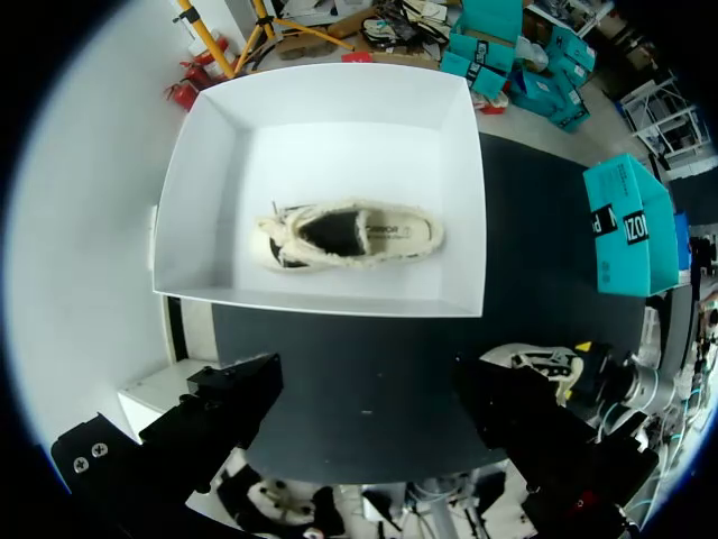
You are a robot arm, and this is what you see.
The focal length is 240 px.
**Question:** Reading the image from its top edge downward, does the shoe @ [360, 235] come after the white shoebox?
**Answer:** yes

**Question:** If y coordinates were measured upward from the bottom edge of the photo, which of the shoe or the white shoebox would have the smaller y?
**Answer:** the shoe

